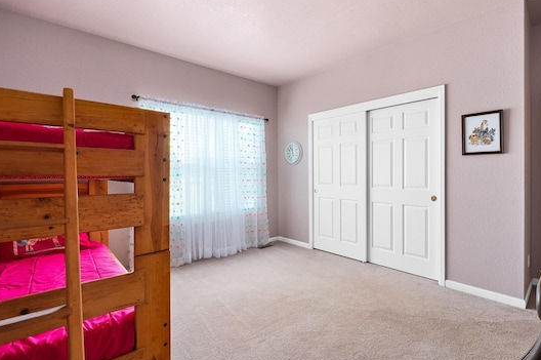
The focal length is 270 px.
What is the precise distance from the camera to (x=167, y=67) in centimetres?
356

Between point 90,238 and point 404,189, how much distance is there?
3.36m

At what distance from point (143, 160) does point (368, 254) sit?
3.07 meters

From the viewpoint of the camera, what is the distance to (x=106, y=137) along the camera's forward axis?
1.24 meters

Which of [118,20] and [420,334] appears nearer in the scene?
[420,334]

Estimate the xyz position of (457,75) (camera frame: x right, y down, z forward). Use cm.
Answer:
(187, -104, 257)

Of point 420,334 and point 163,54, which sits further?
point 163,54

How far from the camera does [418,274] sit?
2.96 meters

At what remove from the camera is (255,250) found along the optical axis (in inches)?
165

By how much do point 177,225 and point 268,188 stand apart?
5.27ft

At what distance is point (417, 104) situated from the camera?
9.56ft

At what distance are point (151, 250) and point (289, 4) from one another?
2240 millimetres

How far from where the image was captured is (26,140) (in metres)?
1.09

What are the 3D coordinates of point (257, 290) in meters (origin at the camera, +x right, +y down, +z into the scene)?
(-0.11, 1.09, 2.76)

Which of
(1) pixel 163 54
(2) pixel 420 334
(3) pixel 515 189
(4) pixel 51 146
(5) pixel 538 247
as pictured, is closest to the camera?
(4) pixel 51 146

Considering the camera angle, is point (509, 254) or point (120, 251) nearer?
point (509, 254)

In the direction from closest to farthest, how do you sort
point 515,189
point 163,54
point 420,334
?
point 420,334 → point 515,189 → point 163,54

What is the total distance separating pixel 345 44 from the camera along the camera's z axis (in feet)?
10.1

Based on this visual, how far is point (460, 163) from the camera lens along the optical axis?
8.48 feet

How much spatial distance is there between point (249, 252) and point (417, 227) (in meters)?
2.31

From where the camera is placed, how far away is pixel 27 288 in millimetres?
1643

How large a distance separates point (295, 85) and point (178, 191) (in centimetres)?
241

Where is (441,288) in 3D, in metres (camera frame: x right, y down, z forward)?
(1.71, 1.08, 2.64)
